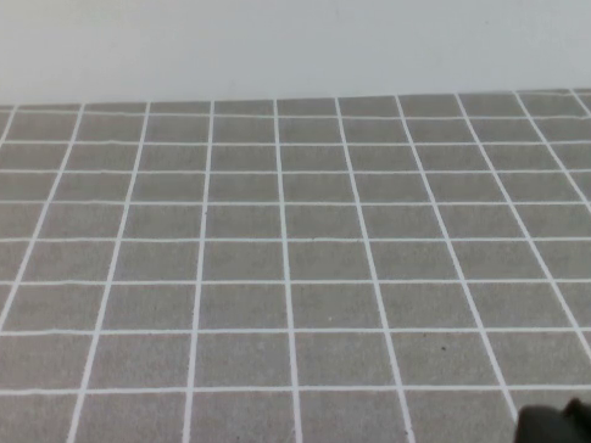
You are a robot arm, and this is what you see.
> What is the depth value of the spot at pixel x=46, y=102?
about 555 mm
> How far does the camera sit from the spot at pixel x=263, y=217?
about 448 mm
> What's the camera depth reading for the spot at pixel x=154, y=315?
about 373 mm
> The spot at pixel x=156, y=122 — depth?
about 542 mm
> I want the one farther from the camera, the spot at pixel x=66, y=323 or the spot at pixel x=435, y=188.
the spot at pixel x=435, y=188
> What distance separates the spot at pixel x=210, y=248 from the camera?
about 421 mm
